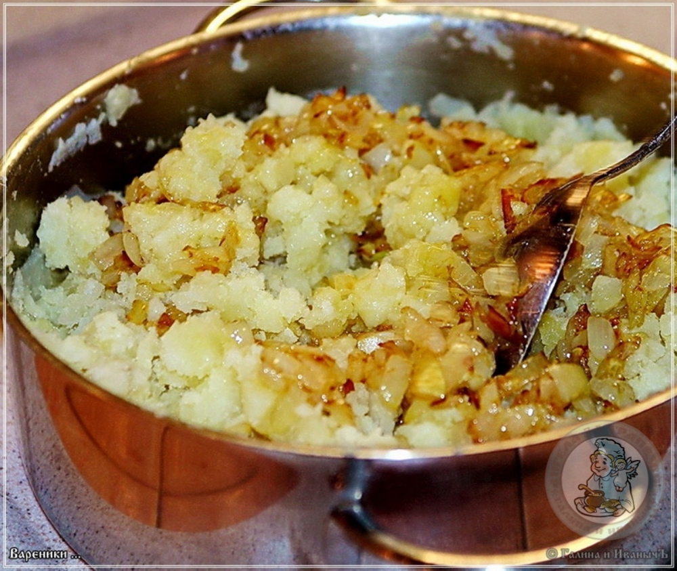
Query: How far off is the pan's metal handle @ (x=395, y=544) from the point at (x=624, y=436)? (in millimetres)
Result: 68 millimetres.
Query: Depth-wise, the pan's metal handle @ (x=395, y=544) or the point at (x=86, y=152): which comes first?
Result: The pan's metal handle @ (x=395, y=544).
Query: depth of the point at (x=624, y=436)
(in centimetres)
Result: 34.0 centimetres.
